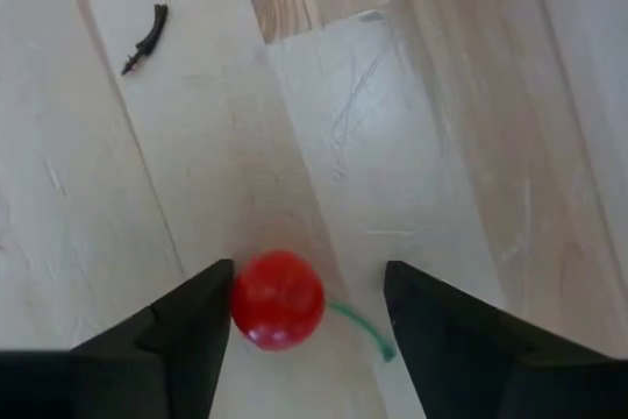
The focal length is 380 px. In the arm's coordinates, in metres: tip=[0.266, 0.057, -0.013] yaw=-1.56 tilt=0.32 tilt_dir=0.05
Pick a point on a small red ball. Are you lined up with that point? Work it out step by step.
Small red ball: pixel (278, 303)
Going straight down, the gripper lands at: (311, 274)
Gap right in the picture ≈ -0.009 m
Gap up in the picture ≈ -0.005 m
Picture right, in the arm's axes = (cos(yaw), sin(yaw)) = (cos(-1.56), sin(-1.56)) = (0.011, -1.000)
Picture up, in the arm's axes = (-sin(yaw), cos(yaw)) = (1.000, 0.011)
Move = gap right × picture right + gap up × picture up = -0.009 × (0.011, -1.000) + (-0.005) × (1.000, 0.011) = (-0.005, 0.009) m
Target = tip + move = (0.266, 0.057) + (-0.005, 0.009) = (0.261, 0.066) m
Distance to move = √((-0.005)² + 0.009²) = 0.010 m
Lined up (within 0.02 m)? 0.010 < 0.02, so yes
